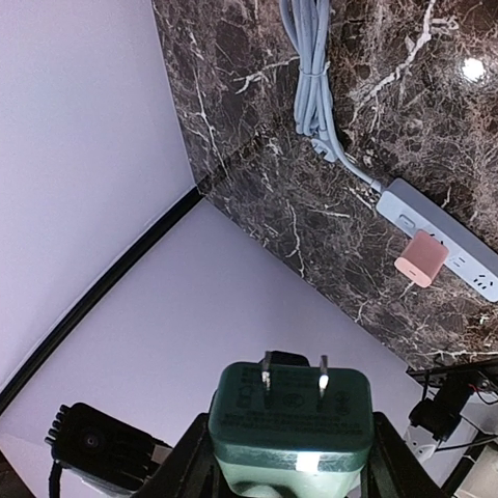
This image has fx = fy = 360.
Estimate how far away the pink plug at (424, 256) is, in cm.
36.8
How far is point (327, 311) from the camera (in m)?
0.87
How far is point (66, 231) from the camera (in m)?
0.62
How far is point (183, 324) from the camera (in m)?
0.83
